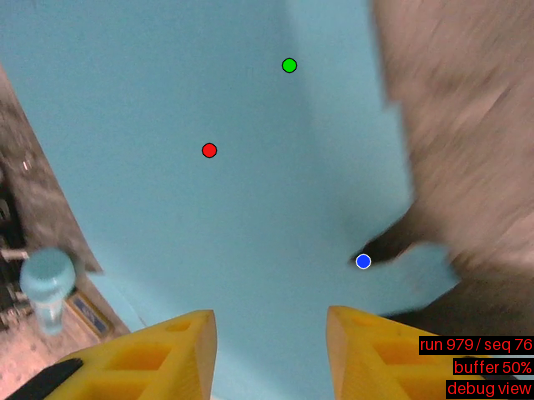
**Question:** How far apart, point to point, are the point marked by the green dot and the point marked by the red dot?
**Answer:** about 2.3 in

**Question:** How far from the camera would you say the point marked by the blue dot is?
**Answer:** about 5.5 in

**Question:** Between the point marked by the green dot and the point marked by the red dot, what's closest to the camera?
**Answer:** the point marked by the green dot

